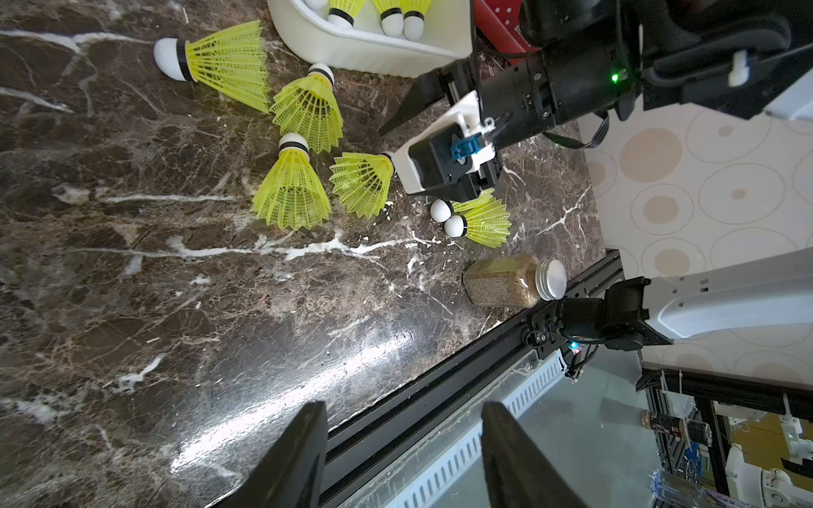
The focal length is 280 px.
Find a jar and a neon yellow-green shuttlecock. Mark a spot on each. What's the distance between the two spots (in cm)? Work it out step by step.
Jar: at (512, 281), depth: about 32.6 cm
Neon yellow-green shuttlecock: at (484, 225), depth: about 36.8 cm
Offset in the image plane: about 6.8 cm
Depth offset = 36.8 - 32.6 = 4.2 cm
Straight-line distance = sqrt(offset in the image plane^2 + depth offset^2) = sqrt(6.8^2 + 4.2^2) = 8.0 cm
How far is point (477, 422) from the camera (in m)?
0.372
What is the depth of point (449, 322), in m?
0.369
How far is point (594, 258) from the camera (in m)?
0.624
